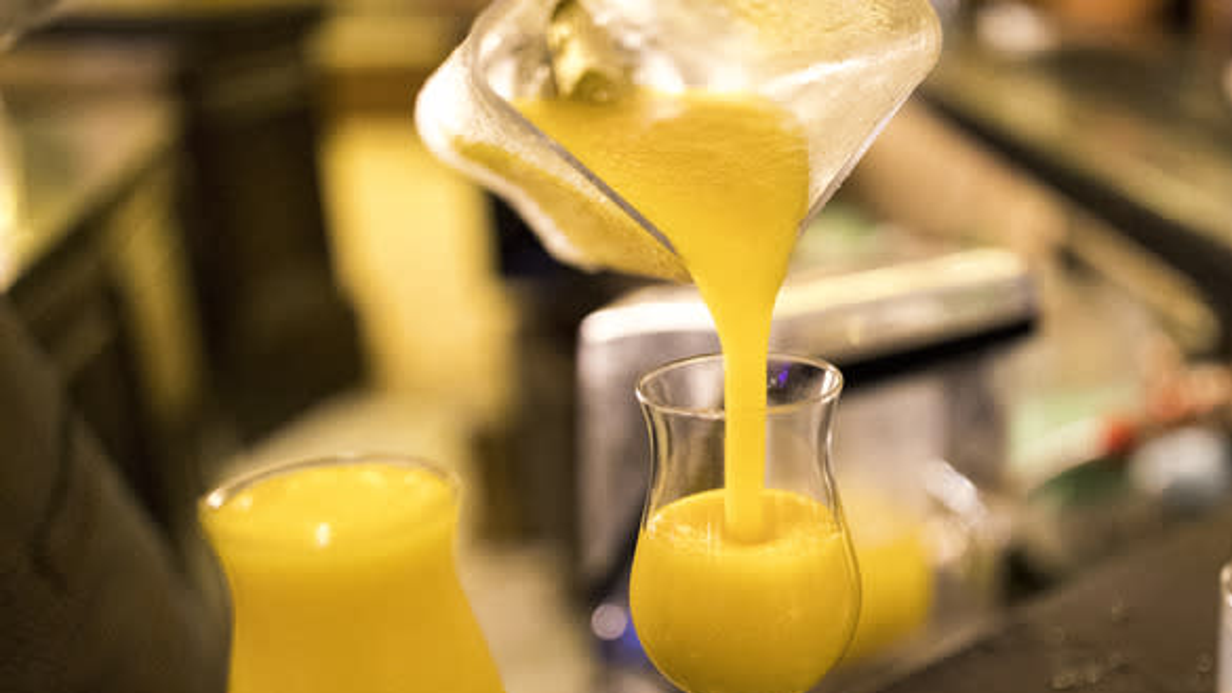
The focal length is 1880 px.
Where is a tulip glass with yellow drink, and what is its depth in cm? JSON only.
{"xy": [748, 618], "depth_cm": 54.4}
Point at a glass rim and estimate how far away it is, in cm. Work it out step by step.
Pixel: (325, 462)
Edge pixels: (201, 498), (455, 472)
Size in the image = sqrt((455 - 201)^2 + (498 - 472)^2) = 255 px
Real size: about 7.5 cm
Depth = focal length * real size / size in the image = 1880 * 7.5 / 255 = 55.3 cm
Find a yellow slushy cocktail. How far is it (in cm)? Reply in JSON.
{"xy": [356, 668], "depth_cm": 53.0}
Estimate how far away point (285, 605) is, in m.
0.526
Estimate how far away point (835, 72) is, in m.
0.500
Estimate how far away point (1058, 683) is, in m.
0.662
